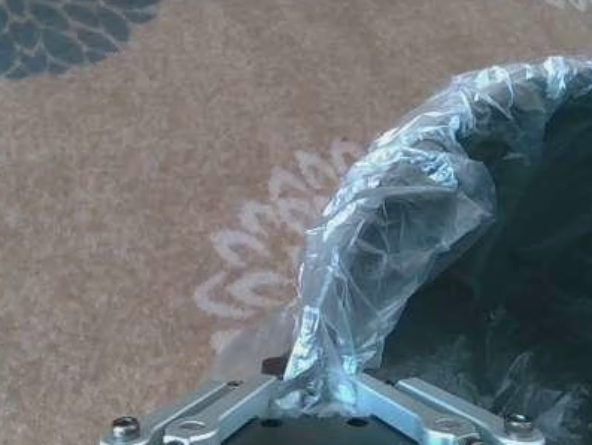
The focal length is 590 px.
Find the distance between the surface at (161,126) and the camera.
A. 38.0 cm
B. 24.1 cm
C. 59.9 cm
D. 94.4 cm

C.

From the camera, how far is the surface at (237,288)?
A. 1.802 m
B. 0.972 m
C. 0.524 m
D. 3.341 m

C.

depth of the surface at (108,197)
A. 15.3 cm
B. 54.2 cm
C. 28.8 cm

B.

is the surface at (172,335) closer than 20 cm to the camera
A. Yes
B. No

B.

